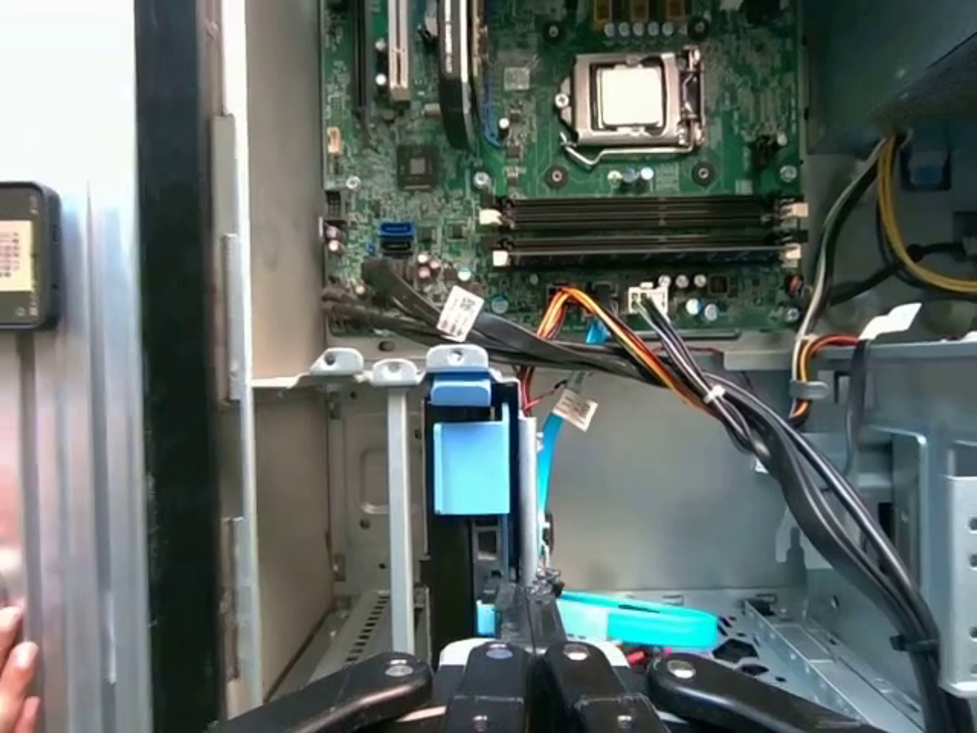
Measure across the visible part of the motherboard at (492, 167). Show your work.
True size ≈ 24.4 cm
Edge pixels: (324, 167), (800, 167)
Size in the image = 800 - 324 = 476 px
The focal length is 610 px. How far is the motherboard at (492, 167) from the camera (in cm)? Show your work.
Distance from the camera = focal length · true size / size in the image = 610 · 24.4 / 476 = 31.3 cm
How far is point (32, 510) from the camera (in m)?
0.334
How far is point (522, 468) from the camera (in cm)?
18.1
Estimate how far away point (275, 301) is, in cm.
24.5
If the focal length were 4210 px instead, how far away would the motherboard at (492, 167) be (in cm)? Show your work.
Distance from the camera = focal length · true size / size in the image = 4210 · 24.4 / 476 = 215.8 cm
